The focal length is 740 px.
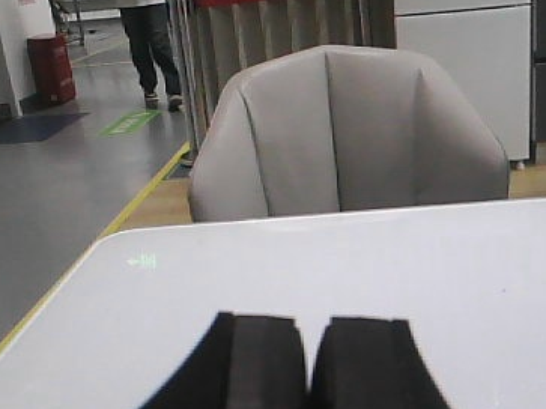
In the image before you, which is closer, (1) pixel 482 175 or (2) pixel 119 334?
(2) pixel 119 334

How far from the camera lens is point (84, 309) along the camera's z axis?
0.768m

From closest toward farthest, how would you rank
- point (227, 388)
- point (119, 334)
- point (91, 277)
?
point (227, 388) < point (119, 334) < point (91, 277)

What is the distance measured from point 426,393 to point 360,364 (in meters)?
0.010

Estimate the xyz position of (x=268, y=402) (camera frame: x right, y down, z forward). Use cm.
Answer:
(-0.1, 2.5, 9.4)

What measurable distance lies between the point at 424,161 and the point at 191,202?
364 mm

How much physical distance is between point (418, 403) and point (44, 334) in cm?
68.6

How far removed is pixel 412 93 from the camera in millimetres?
1149

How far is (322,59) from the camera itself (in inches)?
47.37

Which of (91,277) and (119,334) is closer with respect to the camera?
(119,334)

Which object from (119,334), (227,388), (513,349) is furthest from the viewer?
(119,334)

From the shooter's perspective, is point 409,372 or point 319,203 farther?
point 319,203

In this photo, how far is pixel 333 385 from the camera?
9.5 cm

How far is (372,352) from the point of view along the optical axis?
104 mm

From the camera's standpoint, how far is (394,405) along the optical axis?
0.092 meters

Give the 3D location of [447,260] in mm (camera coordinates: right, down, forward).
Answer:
(182, 59, 762)

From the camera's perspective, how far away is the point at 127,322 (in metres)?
0.726

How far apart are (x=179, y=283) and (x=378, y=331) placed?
700mm

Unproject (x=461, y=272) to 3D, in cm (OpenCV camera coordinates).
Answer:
(18.9, 6.9, 73.2)

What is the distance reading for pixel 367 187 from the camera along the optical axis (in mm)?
1186

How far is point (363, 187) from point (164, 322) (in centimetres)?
55.4

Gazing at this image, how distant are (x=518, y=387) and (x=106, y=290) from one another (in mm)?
449

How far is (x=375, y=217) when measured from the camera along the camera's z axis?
0.909 meters
